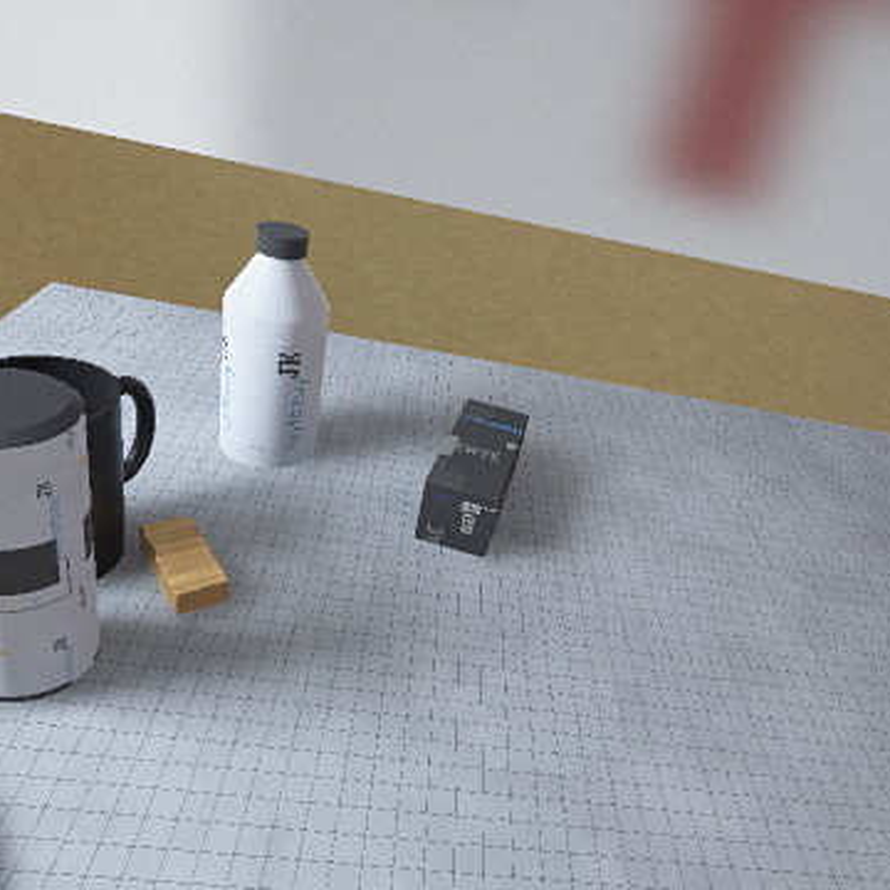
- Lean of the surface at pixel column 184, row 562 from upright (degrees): 90
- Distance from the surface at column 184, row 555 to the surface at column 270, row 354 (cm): 12.9
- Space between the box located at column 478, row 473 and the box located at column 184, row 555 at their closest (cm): 11.7
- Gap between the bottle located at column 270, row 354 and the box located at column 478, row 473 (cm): 8.9
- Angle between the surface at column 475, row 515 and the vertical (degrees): 0
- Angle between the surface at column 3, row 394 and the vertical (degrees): 90
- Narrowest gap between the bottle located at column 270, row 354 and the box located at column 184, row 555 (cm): 7.7
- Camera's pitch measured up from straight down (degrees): 59
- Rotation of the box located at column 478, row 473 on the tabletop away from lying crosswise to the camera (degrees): 76
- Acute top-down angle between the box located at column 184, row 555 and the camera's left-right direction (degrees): 56
